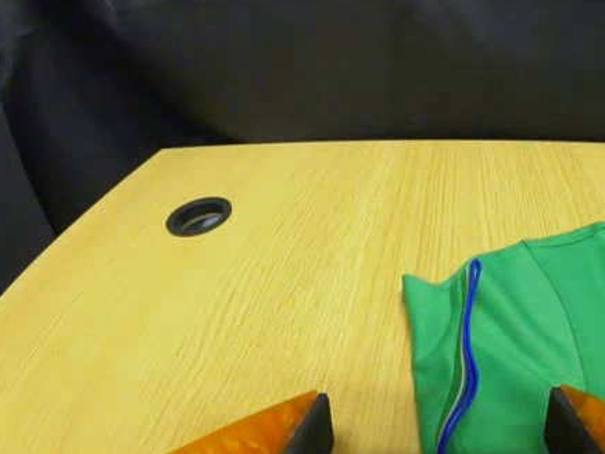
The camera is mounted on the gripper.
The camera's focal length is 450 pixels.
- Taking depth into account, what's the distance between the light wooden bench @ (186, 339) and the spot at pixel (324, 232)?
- About 11.7 centimeters
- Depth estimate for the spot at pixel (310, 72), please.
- About 38.1 centimeters
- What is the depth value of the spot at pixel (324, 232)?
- About 28.6 centimeters
